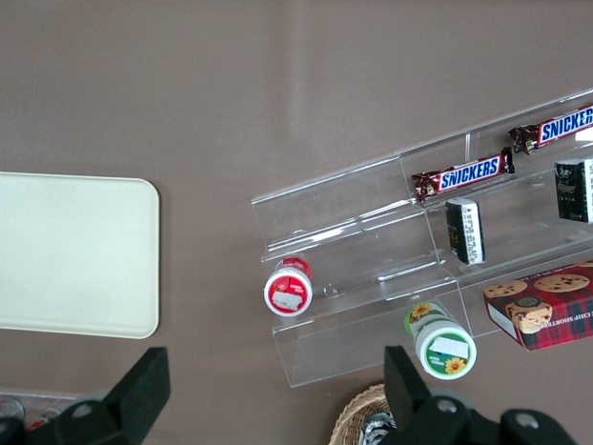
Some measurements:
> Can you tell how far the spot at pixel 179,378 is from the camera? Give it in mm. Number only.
633
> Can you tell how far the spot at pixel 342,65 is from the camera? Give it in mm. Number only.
550
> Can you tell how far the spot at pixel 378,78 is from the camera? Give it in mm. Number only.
550
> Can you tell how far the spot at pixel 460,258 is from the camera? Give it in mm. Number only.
460
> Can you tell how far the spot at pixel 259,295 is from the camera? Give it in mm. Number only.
605
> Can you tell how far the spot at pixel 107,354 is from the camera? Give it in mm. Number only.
638
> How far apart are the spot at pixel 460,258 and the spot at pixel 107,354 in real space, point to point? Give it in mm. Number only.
571
